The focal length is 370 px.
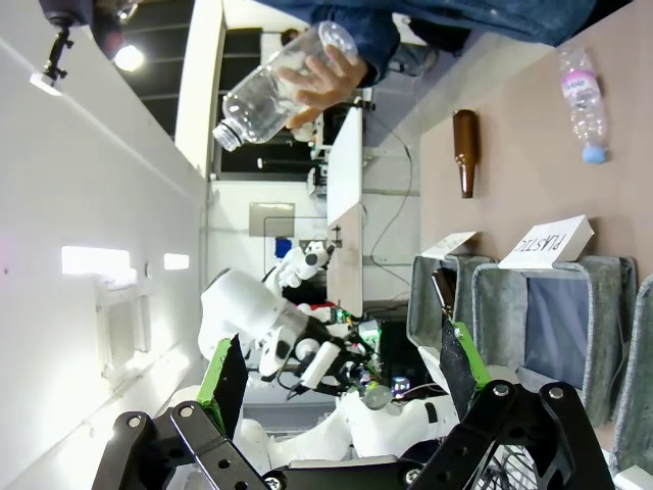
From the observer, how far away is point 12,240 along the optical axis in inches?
53.22

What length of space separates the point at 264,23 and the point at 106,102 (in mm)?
4221

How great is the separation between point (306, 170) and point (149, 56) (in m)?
3.33

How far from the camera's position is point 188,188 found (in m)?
4.72

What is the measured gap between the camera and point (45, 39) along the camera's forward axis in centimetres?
133.8

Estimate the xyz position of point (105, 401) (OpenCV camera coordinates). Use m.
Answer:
(-1.564, 1.061, 2.164)

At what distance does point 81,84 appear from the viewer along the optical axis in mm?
1892

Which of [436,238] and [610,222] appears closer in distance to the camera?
[610,222]

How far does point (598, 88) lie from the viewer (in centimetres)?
37.6

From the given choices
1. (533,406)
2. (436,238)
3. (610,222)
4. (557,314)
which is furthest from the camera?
(436,238)

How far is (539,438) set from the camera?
0.286 feet

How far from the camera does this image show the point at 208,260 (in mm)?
5608

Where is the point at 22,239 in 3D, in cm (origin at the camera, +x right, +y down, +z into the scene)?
(-153.4, -6.2, 143.5)

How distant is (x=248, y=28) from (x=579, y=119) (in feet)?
21.93

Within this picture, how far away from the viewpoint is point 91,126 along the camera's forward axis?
211.5 cm

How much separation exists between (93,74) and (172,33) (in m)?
4.04

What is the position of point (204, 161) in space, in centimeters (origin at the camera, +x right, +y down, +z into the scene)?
(-184.7, -136.0, 533.5)

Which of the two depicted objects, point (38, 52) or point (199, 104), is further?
point (199, 104)

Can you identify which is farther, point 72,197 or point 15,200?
point 72,197

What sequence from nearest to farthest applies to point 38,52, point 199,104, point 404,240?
1. point 38,52
2. point 404,240
3. point 199,104

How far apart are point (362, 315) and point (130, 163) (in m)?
2.35

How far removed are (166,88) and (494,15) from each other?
5941mm

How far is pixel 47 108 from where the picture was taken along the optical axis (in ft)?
5.11
